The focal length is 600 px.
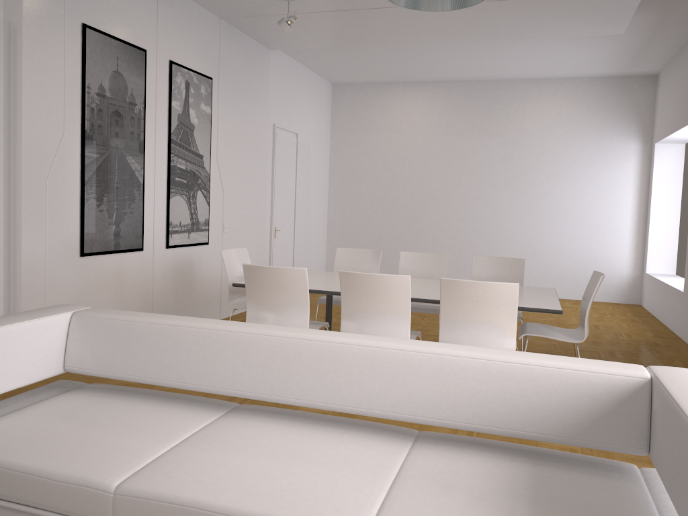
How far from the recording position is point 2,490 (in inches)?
72.3

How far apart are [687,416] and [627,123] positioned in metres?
8.73

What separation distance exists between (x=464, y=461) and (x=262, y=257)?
19.9 feet

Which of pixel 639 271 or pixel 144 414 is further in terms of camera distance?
pixel 639 271

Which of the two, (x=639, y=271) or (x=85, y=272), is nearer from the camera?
(x=85, y=272)

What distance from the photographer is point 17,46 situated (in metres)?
4.02

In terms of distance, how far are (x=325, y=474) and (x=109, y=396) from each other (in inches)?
44.7

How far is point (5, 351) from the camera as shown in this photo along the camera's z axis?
224cm

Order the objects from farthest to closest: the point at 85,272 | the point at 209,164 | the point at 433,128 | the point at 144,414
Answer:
the point at 433,128, the point at 209,164, the point at 85,272, the point at 144,414

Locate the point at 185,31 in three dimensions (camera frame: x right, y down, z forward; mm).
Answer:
(-1553, -2087, 5820)

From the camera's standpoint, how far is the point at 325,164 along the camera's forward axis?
10437 millimetres

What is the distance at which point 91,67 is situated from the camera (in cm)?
460

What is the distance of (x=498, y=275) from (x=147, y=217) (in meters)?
3.27

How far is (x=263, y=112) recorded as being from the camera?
7574 mm

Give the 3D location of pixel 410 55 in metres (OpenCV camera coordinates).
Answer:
(0.94, -2.67, 8.38)

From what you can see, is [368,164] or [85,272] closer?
[85,272]

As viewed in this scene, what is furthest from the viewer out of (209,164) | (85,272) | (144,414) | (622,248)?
(622,248)

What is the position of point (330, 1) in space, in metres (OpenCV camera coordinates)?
(-0.13, -2.37, 5.78)

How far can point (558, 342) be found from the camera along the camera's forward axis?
6261mm

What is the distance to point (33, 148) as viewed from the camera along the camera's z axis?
414 cm

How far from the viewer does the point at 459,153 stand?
993 cm

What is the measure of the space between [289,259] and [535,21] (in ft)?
15.6

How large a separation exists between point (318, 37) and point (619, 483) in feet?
20.4
